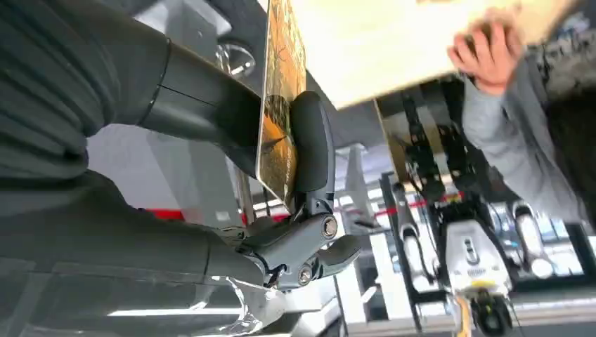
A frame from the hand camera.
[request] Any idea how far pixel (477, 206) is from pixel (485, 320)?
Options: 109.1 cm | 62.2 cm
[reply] 62.2 cm
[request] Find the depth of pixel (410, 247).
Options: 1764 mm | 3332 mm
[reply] 1764 mm
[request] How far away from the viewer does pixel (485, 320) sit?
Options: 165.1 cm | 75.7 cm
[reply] 165.1 cm
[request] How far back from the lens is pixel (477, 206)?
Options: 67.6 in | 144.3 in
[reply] 67.6 in
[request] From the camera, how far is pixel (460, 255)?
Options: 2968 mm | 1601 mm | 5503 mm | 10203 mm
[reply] 1601 mm
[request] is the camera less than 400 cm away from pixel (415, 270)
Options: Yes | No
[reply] Yes
